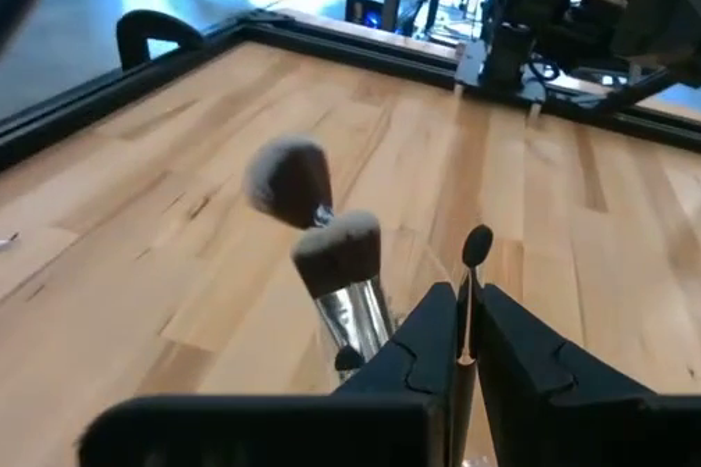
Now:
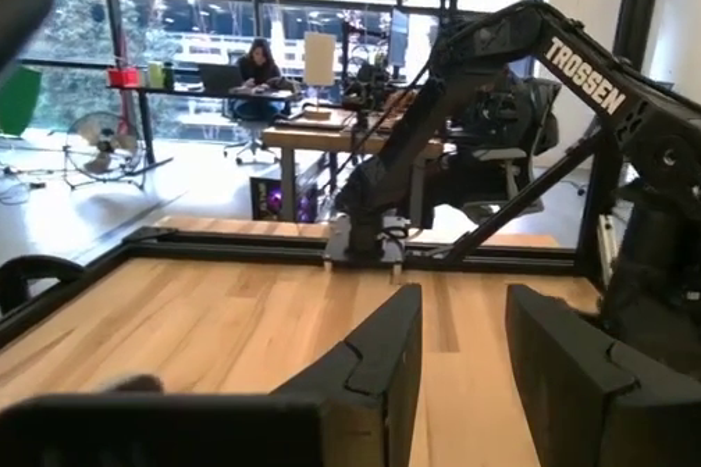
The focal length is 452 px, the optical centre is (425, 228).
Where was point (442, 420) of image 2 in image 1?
[594, 281]
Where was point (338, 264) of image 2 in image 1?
[470, 90]
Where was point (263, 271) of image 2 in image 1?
[385, 82]
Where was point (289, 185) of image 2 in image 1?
[392, 8]
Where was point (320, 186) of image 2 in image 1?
[419, 18]
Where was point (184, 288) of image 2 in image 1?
[304, 82]
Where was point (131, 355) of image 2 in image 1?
[256, 138]
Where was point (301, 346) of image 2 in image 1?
[432, 170]
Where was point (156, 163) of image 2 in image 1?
out of view
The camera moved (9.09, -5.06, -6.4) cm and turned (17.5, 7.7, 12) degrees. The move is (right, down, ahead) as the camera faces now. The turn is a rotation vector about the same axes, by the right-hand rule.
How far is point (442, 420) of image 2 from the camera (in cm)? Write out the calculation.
In image 1: (594, 281)
Lens distortion: small
With the camera's turn undone = (594, 281) rotated by (-17.5, -7.7, -12) degrees = (560, 392)
Disparity in x = 560 - 442 = 118 px
Pixels from centre = 560 - 425 = 135 px
Depth = (focal length * move right - pixels from centre * move ahead) / disparity = (452 * 9.09 - 135 * (-6.4)) / 118 = (4108.68 - (-864)) / 118 = 4972.68 / 118 = 42.1 cm
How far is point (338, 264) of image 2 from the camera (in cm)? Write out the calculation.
In image 1: (470, 90)
Lens distortion: small
With the camera's turn undone = (470, 90) rotated by (-17.5, -7.7, -12) degrees = (394, 232)
Disparity in x = 394 - 338 = 56 px
Pixels from centre = 394 - 425 = -31 px
Depth = (focal length * move right - pixels from centre * move ahead) / disparity = (452 * 9.09 - (-31) * (-6.4)) / 56 = (4108.68 - 198.4) / 56 = 3910.28 / 56 = 69.8 cm
